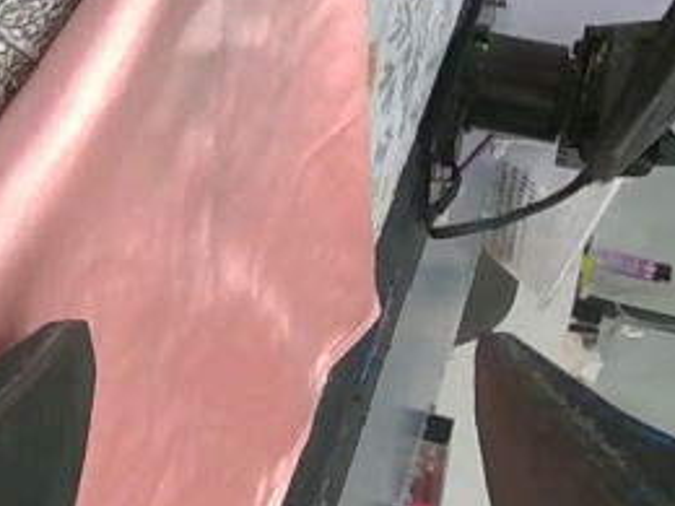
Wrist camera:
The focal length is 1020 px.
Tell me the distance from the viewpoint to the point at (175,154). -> I'd estimate 21.1 centimetres.
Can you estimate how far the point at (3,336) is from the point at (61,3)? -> Somewhere around 5.3 centimetres.
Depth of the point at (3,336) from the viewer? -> Approximately 15.5 centimetres.
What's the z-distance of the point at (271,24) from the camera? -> 25.1 centimetres.
